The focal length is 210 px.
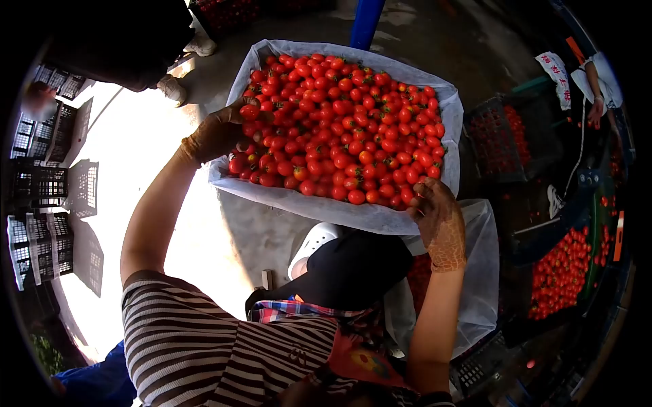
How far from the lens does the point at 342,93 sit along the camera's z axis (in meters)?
0.375

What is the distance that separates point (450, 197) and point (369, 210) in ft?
0.480

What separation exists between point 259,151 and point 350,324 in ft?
1.312

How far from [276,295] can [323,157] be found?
13.06 inches

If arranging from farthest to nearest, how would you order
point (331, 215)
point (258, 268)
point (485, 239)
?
point (258, 268) > point (485, 239) > point (331, 215)

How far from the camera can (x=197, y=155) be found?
25.6 cm

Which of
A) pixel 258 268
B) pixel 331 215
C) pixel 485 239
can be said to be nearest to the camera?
pixel 331 215

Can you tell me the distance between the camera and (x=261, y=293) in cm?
45.8

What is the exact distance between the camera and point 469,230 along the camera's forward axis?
510mm

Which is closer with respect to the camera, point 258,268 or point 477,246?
point 477,246

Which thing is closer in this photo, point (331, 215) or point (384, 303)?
point (331, 215)

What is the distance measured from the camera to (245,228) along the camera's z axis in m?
0.723

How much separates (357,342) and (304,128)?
15.68 inches

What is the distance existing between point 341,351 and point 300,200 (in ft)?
0.805

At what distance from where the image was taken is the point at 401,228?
1.163 feet

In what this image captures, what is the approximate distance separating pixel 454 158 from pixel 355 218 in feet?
0.785

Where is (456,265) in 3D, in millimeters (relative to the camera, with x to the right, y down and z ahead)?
(184, 75, 240)

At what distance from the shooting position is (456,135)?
1.146ft

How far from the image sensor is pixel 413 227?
35.4cm

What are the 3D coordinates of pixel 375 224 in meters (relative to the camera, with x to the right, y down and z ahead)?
(0.091, 0.022, 0.362)

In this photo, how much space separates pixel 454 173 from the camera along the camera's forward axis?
0.352 metres

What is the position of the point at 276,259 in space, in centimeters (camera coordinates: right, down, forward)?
(-17.1, 17.0, 72.2)
